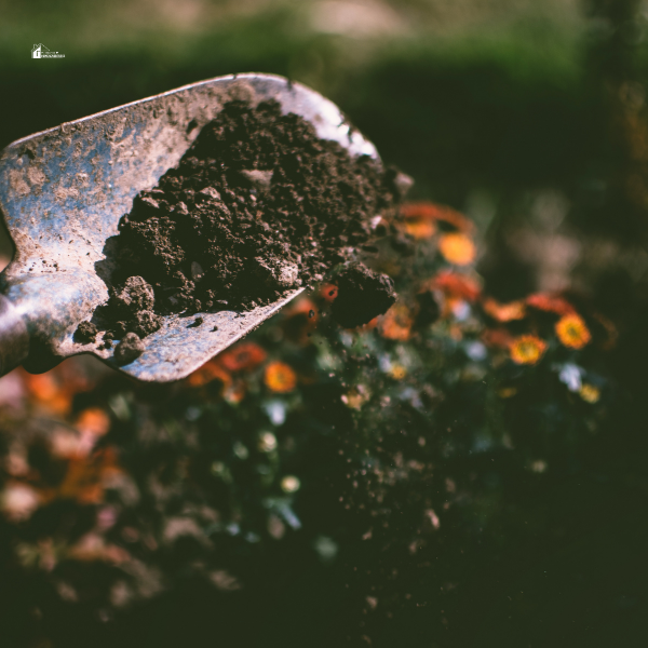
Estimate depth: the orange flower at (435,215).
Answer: approx. 435 millimetres
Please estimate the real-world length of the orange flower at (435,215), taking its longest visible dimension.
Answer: approx. 47 millimetres
